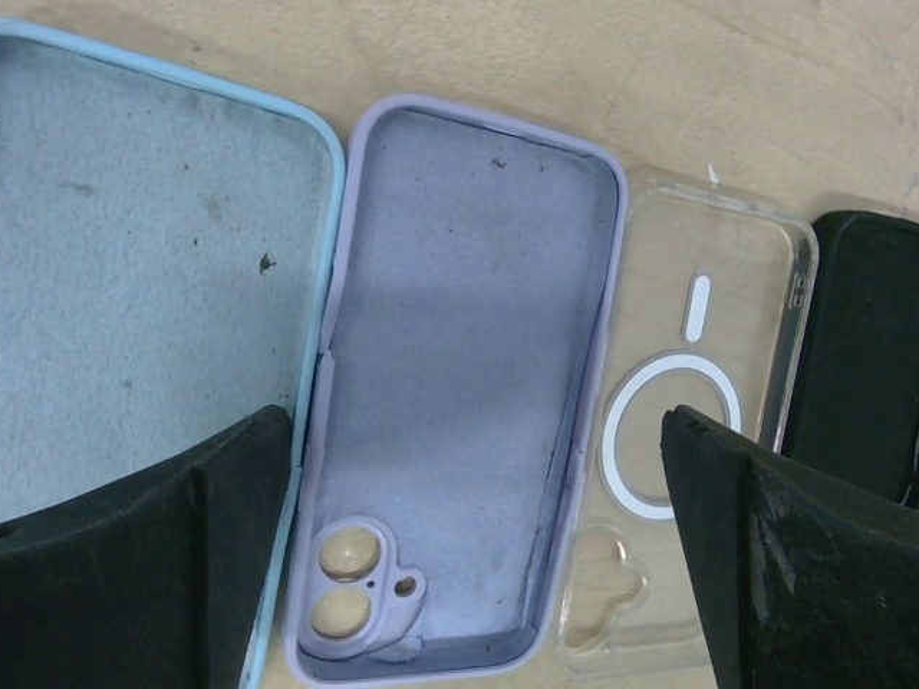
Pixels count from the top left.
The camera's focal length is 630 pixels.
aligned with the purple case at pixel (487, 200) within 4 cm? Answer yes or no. yes
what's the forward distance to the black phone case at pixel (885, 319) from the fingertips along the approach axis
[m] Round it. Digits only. 0.07
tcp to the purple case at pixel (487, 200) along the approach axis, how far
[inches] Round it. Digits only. 2
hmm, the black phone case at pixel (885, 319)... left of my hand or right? right
